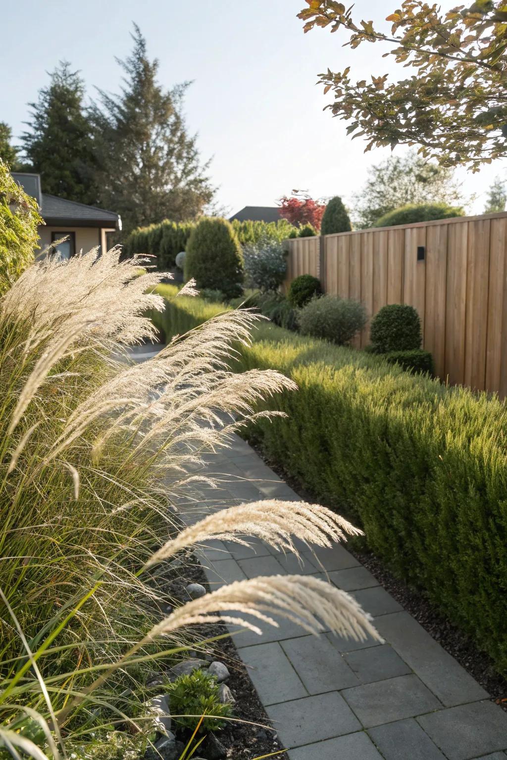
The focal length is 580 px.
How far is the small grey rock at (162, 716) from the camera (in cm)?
192.9
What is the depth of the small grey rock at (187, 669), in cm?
221.7
